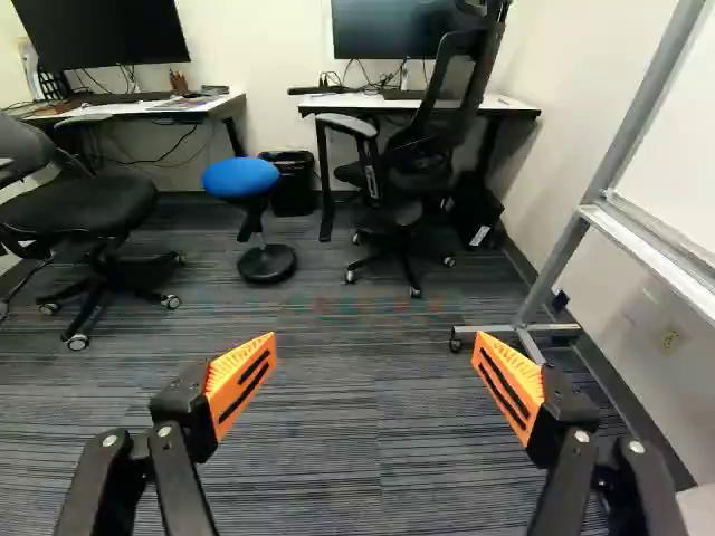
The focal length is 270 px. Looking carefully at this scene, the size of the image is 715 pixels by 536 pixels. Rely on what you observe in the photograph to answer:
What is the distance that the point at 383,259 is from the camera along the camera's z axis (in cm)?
164.0

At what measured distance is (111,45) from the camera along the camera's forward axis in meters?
1.342

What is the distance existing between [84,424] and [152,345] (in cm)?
34.2

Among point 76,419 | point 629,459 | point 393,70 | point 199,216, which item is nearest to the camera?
point 629,459

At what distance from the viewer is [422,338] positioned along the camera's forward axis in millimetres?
1199

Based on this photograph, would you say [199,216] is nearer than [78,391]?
No

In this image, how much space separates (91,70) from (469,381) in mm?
2717

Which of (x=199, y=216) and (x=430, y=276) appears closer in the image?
(x=430, y=276)

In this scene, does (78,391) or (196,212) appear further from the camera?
(196,212)

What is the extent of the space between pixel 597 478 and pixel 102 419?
1381mm

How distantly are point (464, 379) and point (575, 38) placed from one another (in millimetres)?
1556

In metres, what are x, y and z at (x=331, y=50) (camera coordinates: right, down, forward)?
(-0.218, -1.365, 1.572)

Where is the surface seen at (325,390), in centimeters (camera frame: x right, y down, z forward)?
(-16.1, 42.4, 101.4)

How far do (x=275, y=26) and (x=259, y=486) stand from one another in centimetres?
220.7

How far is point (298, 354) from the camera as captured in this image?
3.709 ft

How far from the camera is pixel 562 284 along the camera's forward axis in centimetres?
124.6

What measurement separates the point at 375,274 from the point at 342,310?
13.09 inches

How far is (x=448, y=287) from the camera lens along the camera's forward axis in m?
1.455

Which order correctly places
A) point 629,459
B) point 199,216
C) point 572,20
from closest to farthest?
point 629,459 < point 572,20 < point 199,216

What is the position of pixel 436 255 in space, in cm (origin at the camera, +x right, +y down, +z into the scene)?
(43.4, -15.5, 168.4)

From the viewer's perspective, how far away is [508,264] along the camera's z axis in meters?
1.627

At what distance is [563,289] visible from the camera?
1238 millimetres

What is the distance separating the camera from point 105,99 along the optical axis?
147.4 centimetres
